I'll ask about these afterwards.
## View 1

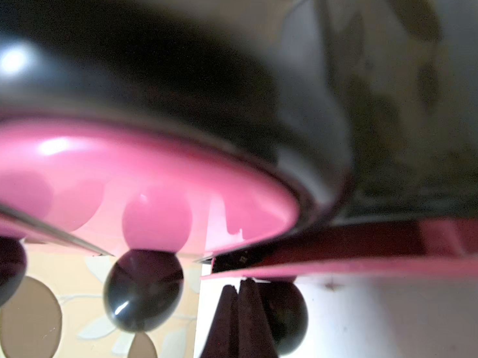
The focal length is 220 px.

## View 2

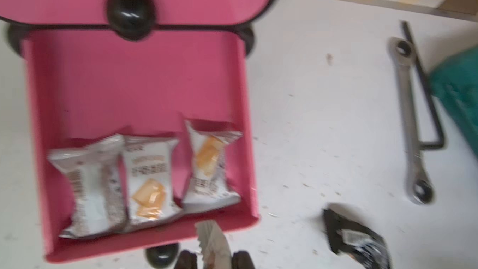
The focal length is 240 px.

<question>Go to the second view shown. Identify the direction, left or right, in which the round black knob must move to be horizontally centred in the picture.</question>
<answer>right</answer>
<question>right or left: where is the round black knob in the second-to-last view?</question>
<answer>left</answer>
